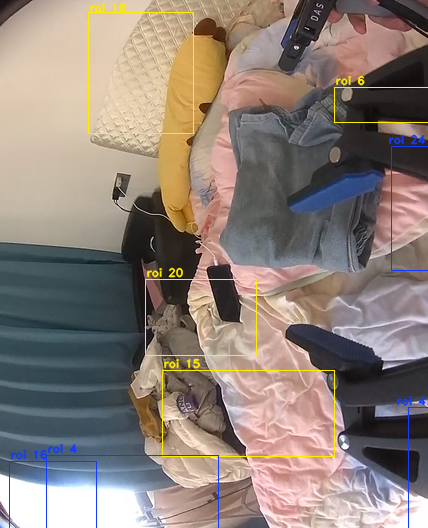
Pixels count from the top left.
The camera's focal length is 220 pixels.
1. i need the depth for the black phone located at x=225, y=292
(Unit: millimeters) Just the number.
539
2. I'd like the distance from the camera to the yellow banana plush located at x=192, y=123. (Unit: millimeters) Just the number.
660
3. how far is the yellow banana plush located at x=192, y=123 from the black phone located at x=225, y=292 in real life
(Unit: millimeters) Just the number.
580
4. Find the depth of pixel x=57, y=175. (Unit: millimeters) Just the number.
980
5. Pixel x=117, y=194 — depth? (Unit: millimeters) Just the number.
1224
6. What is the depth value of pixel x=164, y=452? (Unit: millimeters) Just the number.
820
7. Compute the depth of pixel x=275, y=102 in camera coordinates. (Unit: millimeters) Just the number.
348
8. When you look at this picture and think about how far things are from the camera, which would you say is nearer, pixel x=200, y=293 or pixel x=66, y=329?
pixel x=200, y=293
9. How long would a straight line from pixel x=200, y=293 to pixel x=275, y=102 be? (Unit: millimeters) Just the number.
503
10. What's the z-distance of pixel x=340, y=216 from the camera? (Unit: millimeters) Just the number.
222
